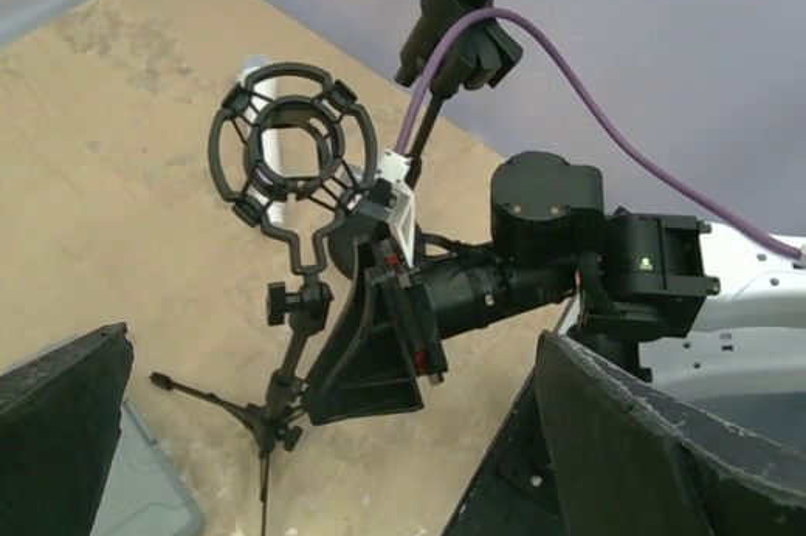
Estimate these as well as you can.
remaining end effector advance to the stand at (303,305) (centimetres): 13
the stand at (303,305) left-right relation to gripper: left
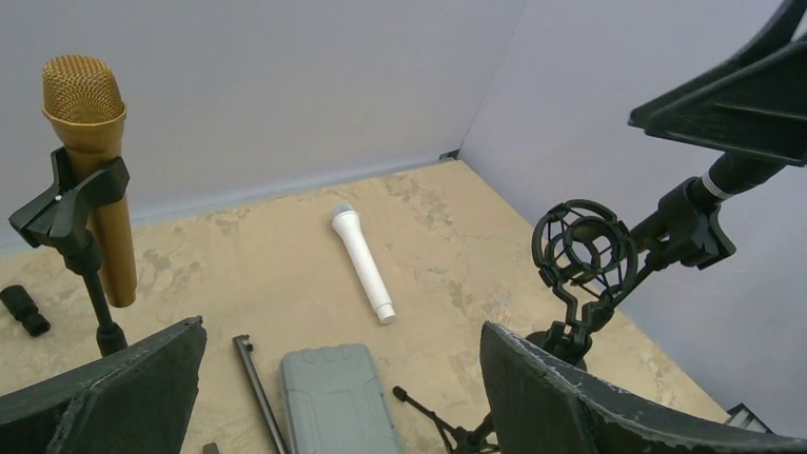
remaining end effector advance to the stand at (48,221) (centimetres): 14
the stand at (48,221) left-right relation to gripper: left
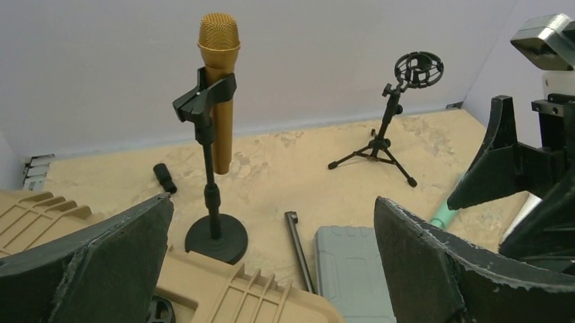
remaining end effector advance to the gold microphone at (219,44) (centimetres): 25
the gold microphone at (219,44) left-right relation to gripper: left
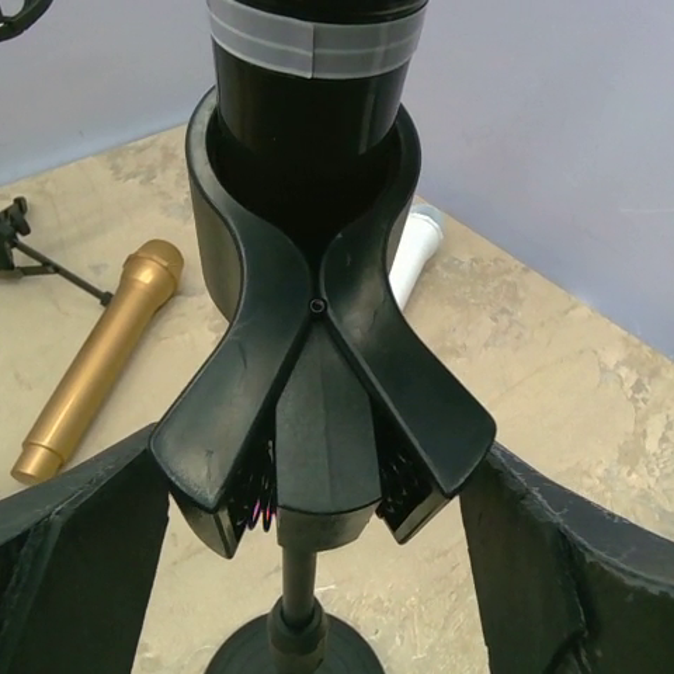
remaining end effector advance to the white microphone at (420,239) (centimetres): 37
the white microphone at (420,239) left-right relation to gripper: right
